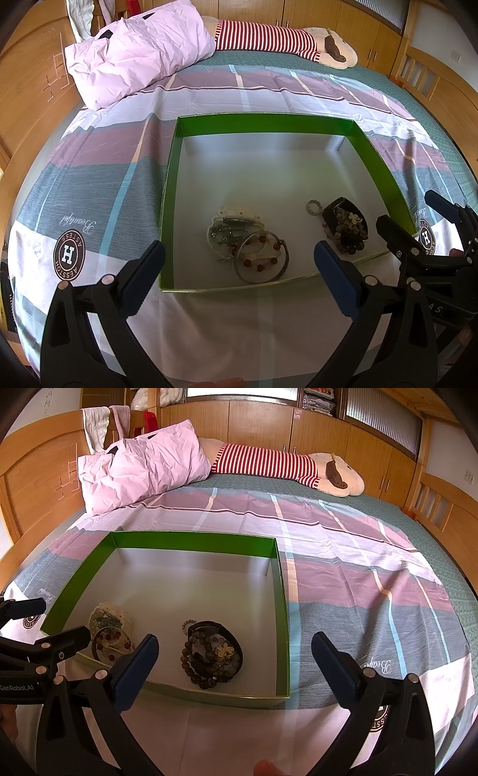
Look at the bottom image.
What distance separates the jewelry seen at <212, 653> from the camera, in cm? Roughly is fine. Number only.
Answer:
18
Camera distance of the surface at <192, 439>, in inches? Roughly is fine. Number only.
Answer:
23
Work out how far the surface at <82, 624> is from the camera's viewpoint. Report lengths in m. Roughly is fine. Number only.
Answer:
0.20
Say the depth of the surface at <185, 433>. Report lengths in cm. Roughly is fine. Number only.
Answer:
56
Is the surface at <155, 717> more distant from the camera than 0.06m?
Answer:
yes
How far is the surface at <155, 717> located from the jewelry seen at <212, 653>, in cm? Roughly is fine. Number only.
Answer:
10
